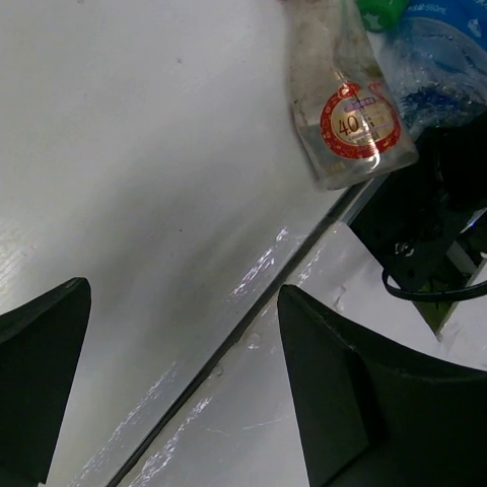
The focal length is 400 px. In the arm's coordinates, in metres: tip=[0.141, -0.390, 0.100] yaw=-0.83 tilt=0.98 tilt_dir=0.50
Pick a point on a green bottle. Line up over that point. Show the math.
Green bottle: at (381, 14)
Where the gripper would land: (139, 284)
Offset right in the picture ~ 0.151 m
Offset up in the picture ~ 0.175 m
Picture right, in the arm's axes = (cos(yaw), sin(yaw)) = (cos(-0.83), sin(-0.83)) = (0.675, -0.738)
Picture up, in the arm's axes = (-sin(yaw), cos(yaw)) = (0.738, 0.675)
Move = offset right * picture right + offset up * picture up = 0.151 * (0.675, -0.738) + 0.175 * (0.738, 0.675) = (0.231, 0.007) m
Goal = tip + move = (0.141, -0.390) + (0.231, 0.007) = (0.372, -0.383) m
Length of the move = sqrt(0.231**2 + 0.007**2) = 0.231 m
Lined up before the move (within 0.02 m)? 0.231 >= 0.02, so no
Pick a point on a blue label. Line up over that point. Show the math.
Blue label: at (480, 19)
Where the gripper would land: (139, 284)
Offset right in the picture ~ 0.206 m
Offset up in the picture ~ 0.168 m
Picture right, in the arm's axes = (cos(yaw), sin(yaw)) = (cos(-0.83), sin(-0.83)) = (0.675, -0.738)
Picture up, in the arm's axes = (-sin(yaw), cos(yaw)) = (0.738, 0.675)
Move = offset right * picture right + offset up * picture up = 0.206 * (0.675, -0.738) + 0.168 * (0.738, 0.675) = (0.263, -0.039) m
Goal = tip + move = (0.141, -0.390) + (0.263, -0.039) = (0.404, -0.429) m
Length of the move = sqrt(0.263**2 + (-0.039)**2) = 0.266 m
Lined up before the move (within 0.02 m)? 0.266 >= 0.02, so no
